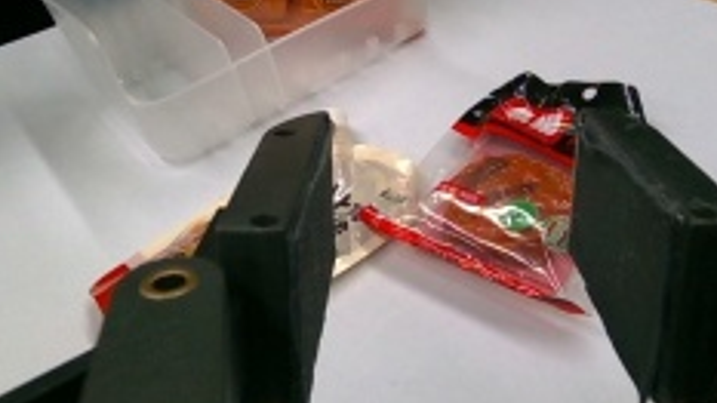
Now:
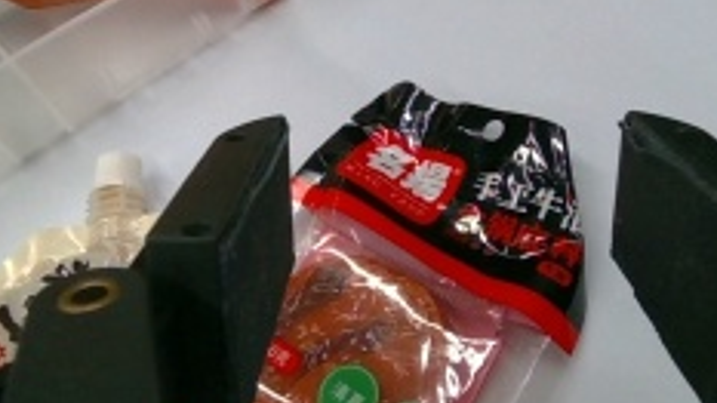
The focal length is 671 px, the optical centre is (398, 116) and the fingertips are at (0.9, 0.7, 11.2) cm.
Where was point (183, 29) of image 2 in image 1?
[359, 48]
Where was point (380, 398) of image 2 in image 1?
[538, 214]
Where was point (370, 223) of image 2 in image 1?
[517, 140]
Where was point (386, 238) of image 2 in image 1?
[528, 147]
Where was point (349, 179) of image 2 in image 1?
[497, 120]
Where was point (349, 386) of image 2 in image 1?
[520, 208]
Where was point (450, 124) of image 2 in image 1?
[558, 93]
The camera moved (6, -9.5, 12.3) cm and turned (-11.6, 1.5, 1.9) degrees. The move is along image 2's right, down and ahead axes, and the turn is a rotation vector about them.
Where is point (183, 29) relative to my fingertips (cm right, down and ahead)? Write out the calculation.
Same point in image 1: (359, 48)
Lens distortion: small
With the camera's turn undone = (359, 48) rotated by (11.6, -1.5, -1.9) degrees = (335, -93)
Shift in x = 335 − 183 = 152 px
Pixels from centre = 335 − 398 = -63 px
Depth = (focal length × move right − pixels from centre × move ahead) ÷ shift = (671 × 6 − (-63) × 12.3) ÷ 152 = (4026 − (-774.9)) ÷ 152 = 4800.9 ÷ 152 = 31.6 cm
Right of the camera = (x − centre x) × depth ÷ focal length = (183 − 398) × 31.6 ÷ 671 = -10.1 cm
Down from the camera = (y − centre y) × depth ÷ focal length = (29 − 116) × 31.6 ÷ 671 = -4.1 cm
From the fingertips = (right, down, depth) − fingertips = (-10.1, -4.1, 31.6) − (0.9, 0.7, 11.2) = (-11.0, -4.8, 20.4) cm
If I closed now, would that point be between the fingertips? no
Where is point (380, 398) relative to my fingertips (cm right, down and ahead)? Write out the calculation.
Same point in image 1: (538, 214)
Lens distortion: small
With the camera's turn undone = (538, 214) rotated by (11.6, -1.5, -1.9) degrees = (520, 73)
Shift in y = 73 − 398 = -325 px
Pixels from centre = 73 − 116 = -43 px
Depth = (focal length × move down − pixels from centre × move ahead) ÷ shift = (671 × (-9.5) − (-43) × 12.3) ÷ (-325) = (-6374.5 − (-528.9)) ÷ (-325) = -5845.6 ÷ (-325) = 18.0 cm
Right of the camera = (x − centre x) × depth ÷ focal length = (380 − 398) × 18.0 ÷ 671 = -0.5 cm
Down from the camera = (y − centre y) × depth ÷ focal length = (398 − 116) × 18.0 ÷ 671 = 7.6 cm
From the fingertips = (right, down, depth) − fingertips = (-0.5, 7.6, 18.0) − (0.9, 0.7, 11.2) = (-1.4, 6.9, 6.8) cm
If I closed now, would that point be between the fingertips? no
